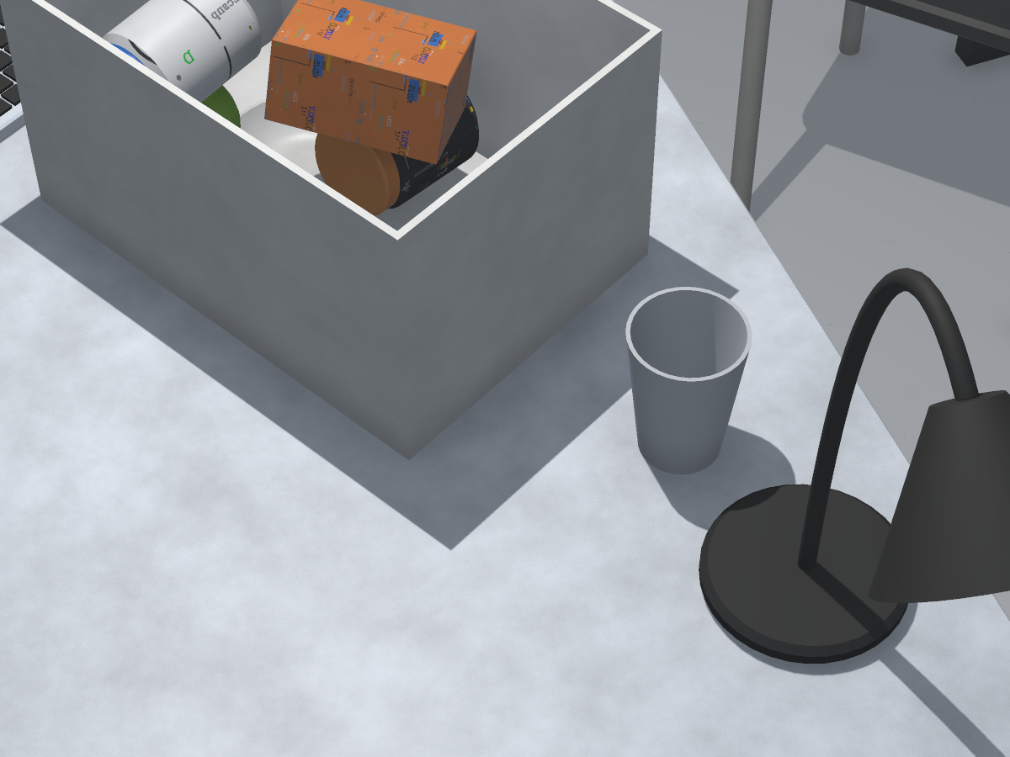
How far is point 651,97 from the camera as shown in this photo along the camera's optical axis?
1.657 m

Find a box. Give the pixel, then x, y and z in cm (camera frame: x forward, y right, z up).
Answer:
[370,76], at (165.1, -9.2, 20.8)

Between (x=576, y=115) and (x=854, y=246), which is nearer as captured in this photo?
(x=576, y=115)

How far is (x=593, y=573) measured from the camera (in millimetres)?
1597

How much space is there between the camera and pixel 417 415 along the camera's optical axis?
1633mm

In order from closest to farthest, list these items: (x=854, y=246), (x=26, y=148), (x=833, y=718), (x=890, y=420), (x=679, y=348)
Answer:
(x=833, y=718) → (x=679, y=348) → (x=26, y=148) → (x=890, y=420) → (x=854, y=246)

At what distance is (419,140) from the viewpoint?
5.488ft

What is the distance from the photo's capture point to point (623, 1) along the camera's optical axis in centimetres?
334.2

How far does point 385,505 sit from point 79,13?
42.9 cm

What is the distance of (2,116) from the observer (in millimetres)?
1861

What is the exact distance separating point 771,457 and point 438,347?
246 millimetres

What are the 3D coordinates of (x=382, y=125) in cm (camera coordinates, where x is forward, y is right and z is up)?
(167.3, -8.5, 17.6)

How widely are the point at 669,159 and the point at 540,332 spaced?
0.712ft

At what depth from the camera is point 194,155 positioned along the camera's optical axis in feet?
5.277

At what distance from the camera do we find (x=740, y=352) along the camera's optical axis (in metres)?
1.602

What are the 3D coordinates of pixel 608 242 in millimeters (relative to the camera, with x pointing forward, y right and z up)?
(1722, 74, 97)

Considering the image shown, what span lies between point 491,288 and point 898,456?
306 mm

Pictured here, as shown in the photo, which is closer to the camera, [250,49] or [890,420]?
[250,49]
